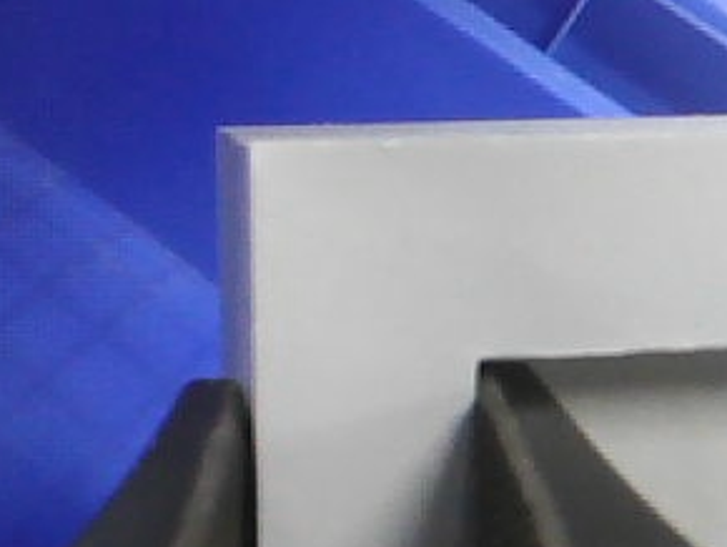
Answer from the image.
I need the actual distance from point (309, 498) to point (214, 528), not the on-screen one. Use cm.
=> Approx. 2.3 cm
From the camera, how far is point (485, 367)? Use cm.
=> Approx. 11.9 cm
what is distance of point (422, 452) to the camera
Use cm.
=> Approx. 11.7 cm
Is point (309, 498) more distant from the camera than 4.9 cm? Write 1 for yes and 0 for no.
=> 1
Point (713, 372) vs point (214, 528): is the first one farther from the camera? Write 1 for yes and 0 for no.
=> 1
